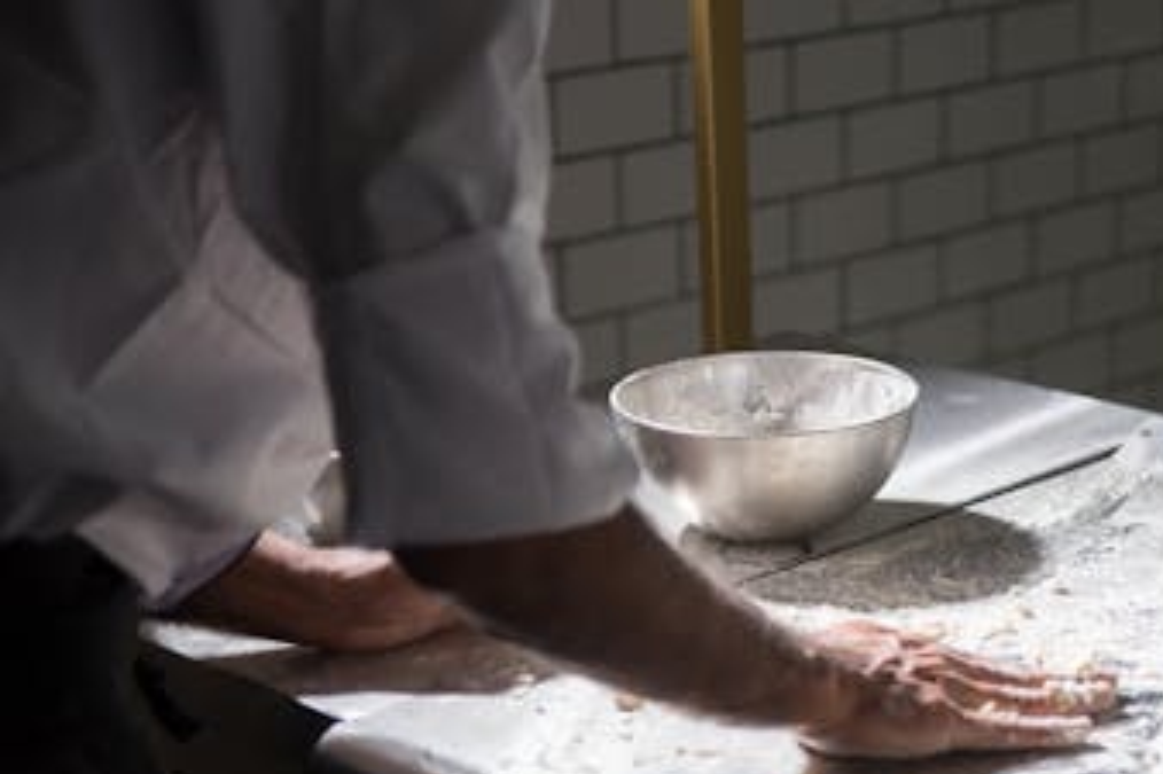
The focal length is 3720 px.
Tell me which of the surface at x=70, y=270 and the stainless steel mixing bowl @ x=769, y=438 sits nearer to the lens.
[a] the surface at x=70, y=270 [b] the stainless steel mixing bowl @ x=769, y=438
a
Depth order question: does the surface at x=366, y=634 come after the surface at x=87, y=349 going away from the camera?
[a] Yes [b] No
a
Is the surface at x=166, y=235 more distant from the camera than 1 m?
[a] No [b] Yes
b
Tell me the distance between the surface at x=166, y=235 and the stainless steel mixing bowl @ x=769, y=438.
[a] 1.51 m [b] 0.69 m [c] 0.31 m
b
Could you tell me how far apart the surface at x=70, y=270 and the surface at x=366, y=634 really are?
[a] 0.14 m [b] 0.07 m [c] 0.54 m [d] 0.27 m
c
